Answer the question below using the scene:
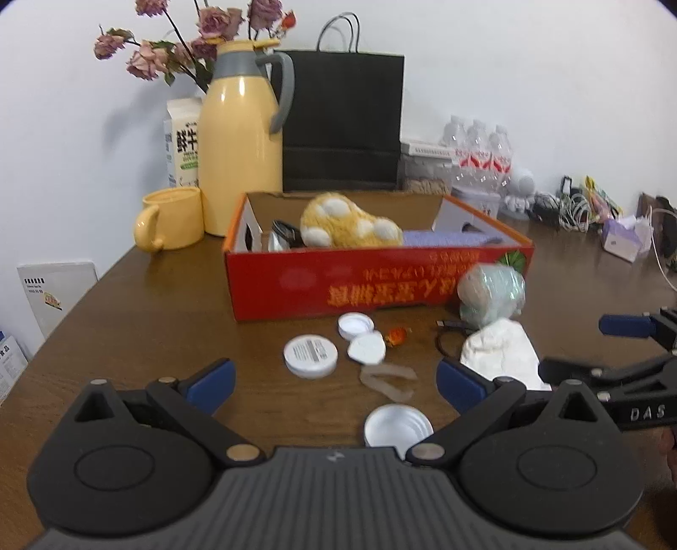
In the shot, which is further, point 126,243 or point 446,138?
point 126,243

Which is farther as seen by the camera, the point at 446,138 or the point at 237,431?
the point at 446,138

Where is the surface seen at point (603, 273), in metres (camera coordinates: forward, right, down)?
(0.439, 0.504, -0.017)

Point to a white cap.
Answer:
[398,425]

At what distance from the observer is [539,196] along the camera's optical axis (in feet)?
2.31

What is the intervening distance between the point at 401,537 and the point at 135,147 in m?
0.85

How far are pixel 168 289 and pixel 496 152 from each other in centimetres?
74.6

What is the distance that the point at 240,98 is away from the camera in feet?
1.27

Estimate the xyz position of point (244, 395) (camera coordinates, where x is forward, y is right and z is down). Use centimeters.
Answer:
(20.9, -6.5, 8.1)

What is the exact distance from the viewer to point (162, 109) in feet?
1.89

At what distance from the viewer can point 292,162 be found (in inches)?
22.55

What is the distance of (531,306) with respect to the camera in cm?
33.0

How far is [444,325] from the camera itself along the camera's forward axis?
0.920 feet

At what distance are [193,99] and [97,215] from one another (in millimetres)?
465

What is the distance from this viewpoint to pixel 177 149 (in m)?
0.47

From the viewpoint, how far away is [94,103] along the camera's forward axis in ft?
1.73

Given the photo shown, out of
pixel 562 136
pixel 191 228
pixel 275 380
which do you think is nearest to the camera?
pixel 275 380

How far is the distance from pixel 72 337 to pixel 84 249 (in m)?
0.68

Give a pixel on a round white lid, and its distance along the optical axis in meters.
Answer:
(310, 354), 0.237 meters
